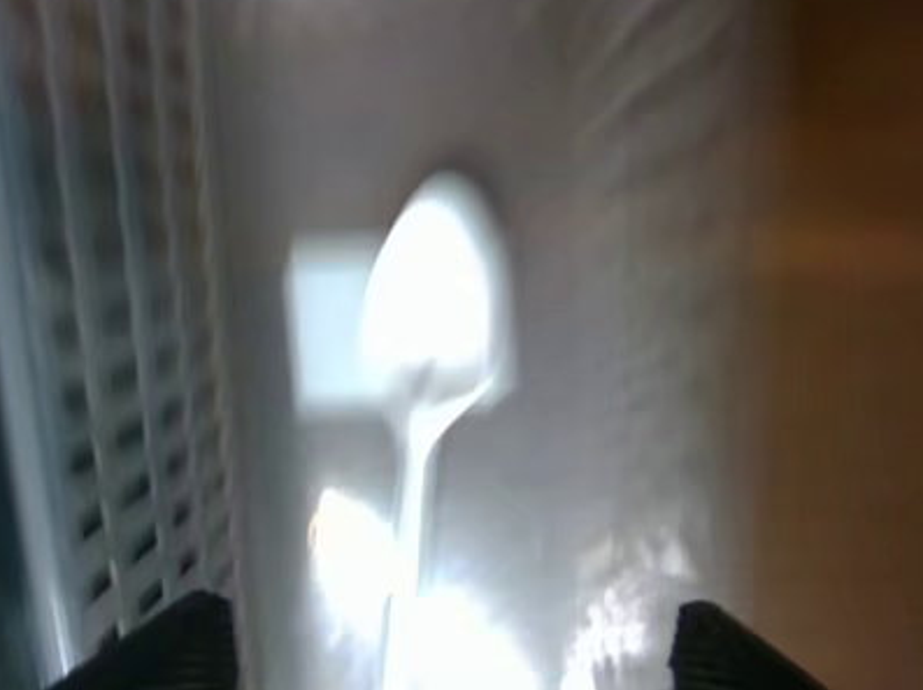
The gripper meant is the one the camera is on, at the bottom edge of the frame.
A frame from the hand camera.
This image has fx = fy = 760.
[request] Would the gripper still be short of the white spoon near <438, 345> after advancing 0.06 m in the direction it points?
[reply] Yes.
